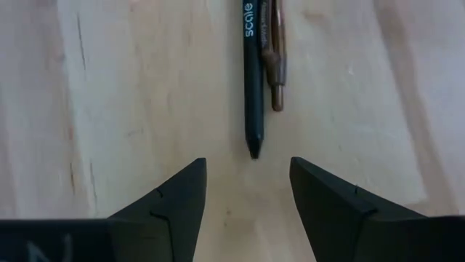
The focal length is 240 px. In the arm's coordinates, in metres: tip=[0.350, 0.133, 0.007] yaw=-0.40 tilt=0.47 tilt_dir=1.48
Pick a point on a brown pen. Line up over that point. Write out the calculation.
Brown pen: pixel (272, 15)
Where the gripper would land: (257, 168)
Gap right in the picture ≈ 0.009 m
Gap up in the picture ≈ 0.081 m
Picture right, in the arm's axes = (cos(yaw), sin(yaw)) = (cos(-0.40), sin(-0.40)) = (0.921, -0.389)
Picture up, in the arm's axes = (-sin(yaw), cos(yaw)) = (0.389, 0.921)
Move = gap right × picture right + gap up × picture up = 0.009 × (0.921, -0.389) + 0.081 × (0.389, 0.921) = (0.040, 0.071) m
New position = tip + move = (0.350, 0.133) + (0.040, 0.071) = (0.390, 0.204) m
Length of the move = √(0.040² + 0.071²) = 0.081 m
Lined up before the move (within 0.02 m)? 0.081 ≥ 0.02, so no
